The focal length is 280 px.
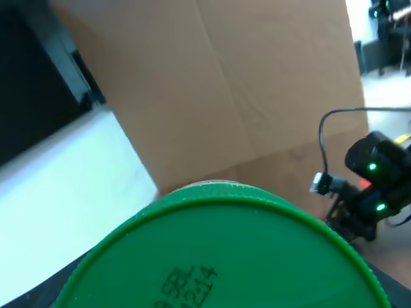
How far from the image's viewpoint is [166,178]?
99.7 cm

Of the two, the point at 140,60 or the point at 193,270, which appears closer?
the point at 193,270

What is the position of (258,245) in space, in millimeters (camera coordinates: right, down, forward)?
(12, 21, 63)

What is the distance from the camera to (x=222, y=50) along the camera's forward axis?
2.541ft

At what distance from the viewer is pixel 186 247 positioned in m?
0.063

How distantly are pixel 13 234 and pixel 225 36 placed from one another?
2.172 feet

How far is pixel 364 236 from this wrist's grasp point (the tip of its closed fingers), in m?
0.424

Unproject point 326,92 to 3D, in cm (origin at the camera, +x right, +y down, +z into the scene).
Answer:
(35.9, -18.4, 80.3)

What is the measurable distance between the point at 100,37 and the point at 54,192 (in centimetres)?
45.2

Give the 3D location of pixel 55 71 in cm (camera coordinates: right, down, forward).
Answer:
(-44.5, -24.4, 84.4)

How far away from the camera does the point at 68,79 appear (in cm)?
82.8

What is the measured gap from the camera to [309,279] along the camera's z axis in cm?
6.3

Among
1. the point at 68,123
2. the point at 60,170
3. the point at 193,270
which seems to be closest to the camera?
the point at 193,270

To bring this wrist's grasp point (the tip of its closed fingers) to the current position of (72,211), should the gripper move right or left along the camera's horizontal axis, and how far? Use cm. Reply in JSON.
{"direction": "left", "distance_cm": 30.5}

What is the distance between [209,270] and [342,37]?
0.847 meters

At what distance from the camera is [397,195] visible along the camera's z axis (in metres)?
0.390

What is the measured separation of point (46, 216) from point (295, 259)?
0.632 m

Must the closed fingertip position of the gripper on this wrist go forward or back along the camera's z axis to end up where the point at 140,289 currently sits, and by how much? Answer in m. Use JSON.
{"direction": "back", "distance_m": 0.033}

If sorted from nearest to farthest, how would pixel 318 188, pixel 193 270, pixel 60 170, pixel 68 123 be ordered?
pixel 193 270 → pixel 318 188 → pixel 60 170 → pixel 68 123

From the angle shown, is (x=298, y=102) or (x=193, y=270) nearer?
(x=193, y=270)

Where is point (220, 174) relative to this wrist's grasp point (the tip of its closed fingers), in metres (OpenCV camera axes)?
(0.050, 0.036, 0.867)

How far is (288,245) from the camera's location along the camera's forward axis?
63 millimetres

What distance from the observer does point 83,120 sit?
0.819m

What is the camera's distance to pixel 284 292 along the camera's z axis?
0.205ft

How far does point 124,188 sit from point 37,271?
346 millimetres

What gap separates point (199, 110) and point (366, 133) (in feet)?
1.609
